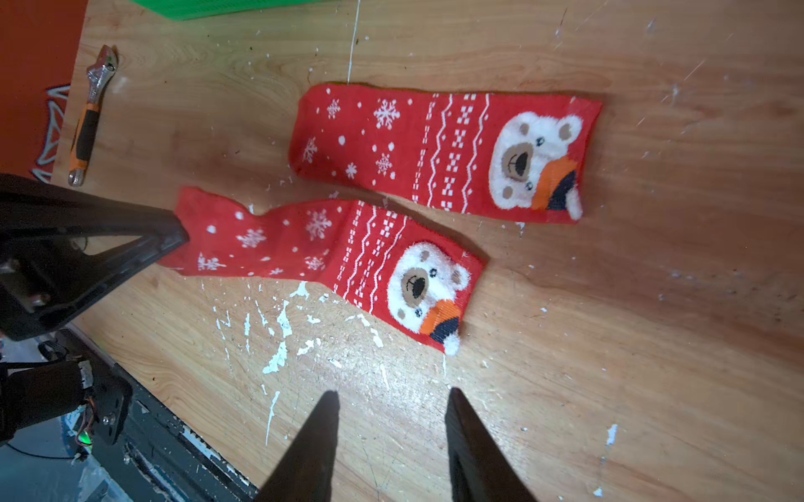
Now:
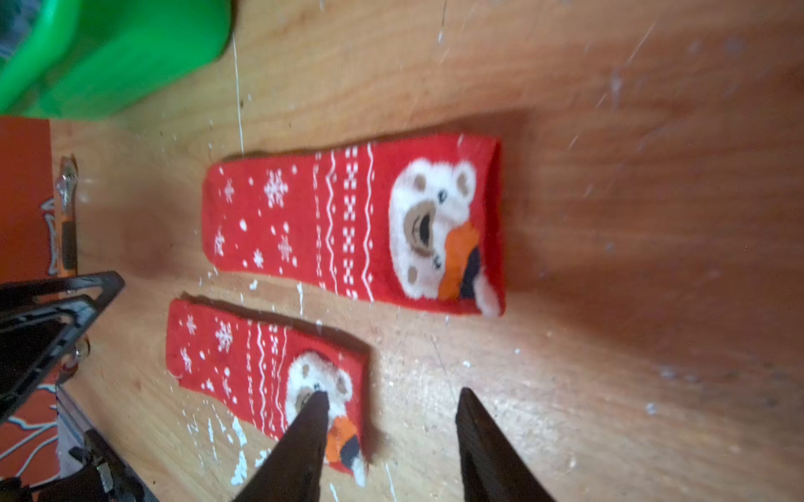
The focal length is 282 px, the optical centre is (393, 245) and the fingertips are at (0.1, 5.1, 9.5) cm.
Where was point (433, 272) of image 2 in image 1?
[525, 192]
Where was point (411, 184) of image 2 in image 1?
[517, 128]
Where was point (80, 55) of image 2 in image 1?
out of view
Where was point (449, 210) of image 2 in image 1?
[546, 150]
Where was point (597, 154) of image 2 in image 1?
[655, 132]
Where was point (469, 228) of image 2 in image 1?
[566, 160]
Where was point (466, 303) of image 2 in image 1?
[552, 213]
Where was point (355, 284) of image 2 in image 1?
[453, 196]
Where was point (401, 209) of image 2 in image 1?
[504, 146]
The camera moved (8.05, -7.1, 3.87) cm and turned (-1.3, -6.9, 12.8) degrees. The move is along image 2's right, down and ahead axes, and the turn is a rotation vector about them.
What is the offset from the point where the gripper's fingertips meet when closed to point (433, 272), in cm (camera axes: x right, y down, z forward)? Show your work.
In image 1: (525, 192)
Lens distortion: small
With the camera's turn undone = (525, 192) rotated by (1.3, 6.9, -12.8) degrees = (552, 148)
Parallax in y = 148 - 272 = -124 px
Pixels from centre = 148 - 245 = -97 px
Depth = (focal length * move down - pixels from centre * move ahead) / parallax = (282 * (-7.1) - (-97) * 3.87) / (-124) = (-2002.2 - (-375.39)) / (-124) = -1626.81 / (-124) = 13.1 cm
Right of the camera = (x - centre x) * depth / focal length = (433 - 393) * 13.1 / 282 = 1.9 cm
Down from the camera = (y - centre y) * depth / focal length = (272 - 245) * 13.1 / 282 = 1.3 cm
Offset = (right, down, depth) - fingertips = (1.9, 1.3, 13.1) - (0.1, 5.1, 9.5) = (1.8, -3.8, 3.6) cm
Between the fingers? no
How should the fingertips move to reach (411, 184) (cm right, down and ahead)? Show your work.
In image 1: (517, 128)
Lens distortion: small
With the camera's turn undone = (517, 128) rotated by (1.3, 6.9, -12.8) degrees = (529, 83)
Parallax in x = 529 - 411 = 118 px
Pixels from centre = 529 - 393 = 136 px
Depth = (focal length * move right - pixels from centre * move ahead) / parallax = (282 * 8.05 - 136 * 3.87) / 118 = (2270.1 - 526.32) / 118 = 1743.78 / 118 = 14.8 cm
Right of the camera ≈ 0.9 cm
Down from the camera ≈ -3.0 cm
Offset = (right, down, depth) - fingertips = (0.9, -3.0, 14.8) - (0.1, 5.1, 9.5) = (0.8, -8.1, 5.3) cm
Between the fingers? no
